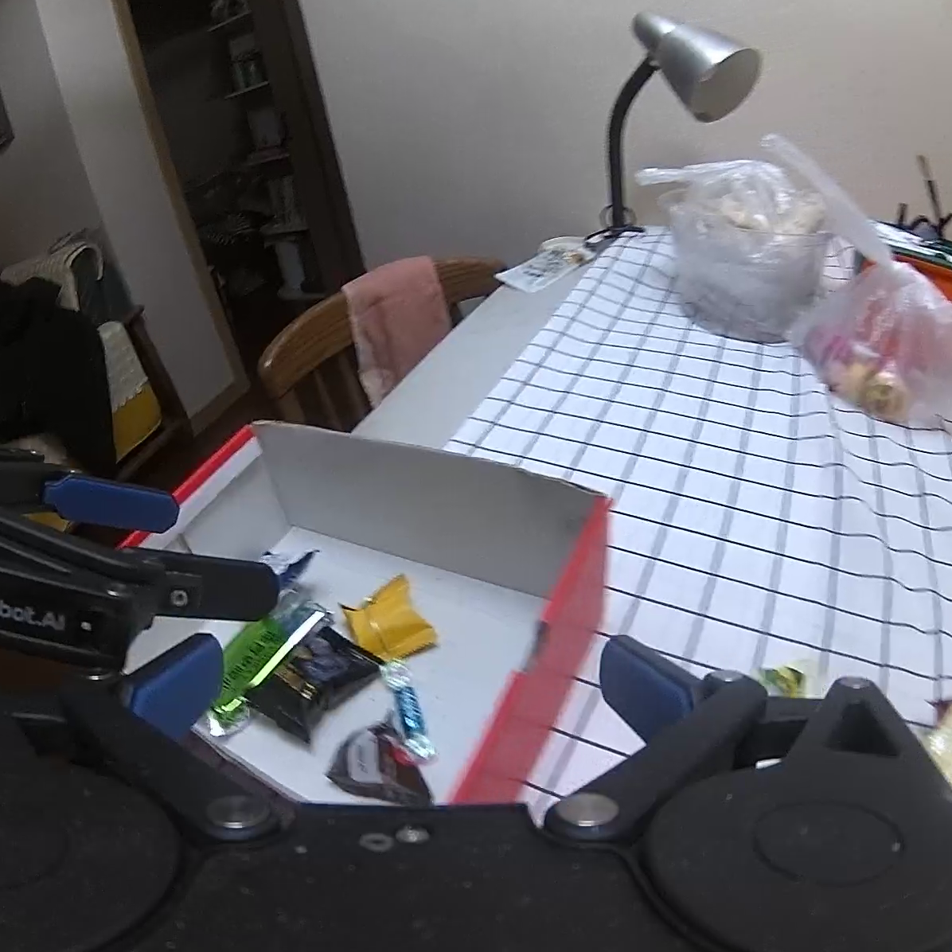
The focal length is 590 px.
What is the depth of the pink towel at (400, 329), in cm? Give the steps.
Real size: about 15.4 cm
Opposite edges: (354, 339), (450, 320)
Size in the image = sqrt((450 - 354)^2 + (339 - 320)^2) = 98 px
Distance from the camera = focal length * real size / size in the image = 590 * 15.4 / 98 = 92.7 cm
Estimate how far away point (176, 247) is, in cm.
190.0
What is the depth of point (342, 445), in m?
0.41
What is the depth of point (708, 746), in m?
0.07
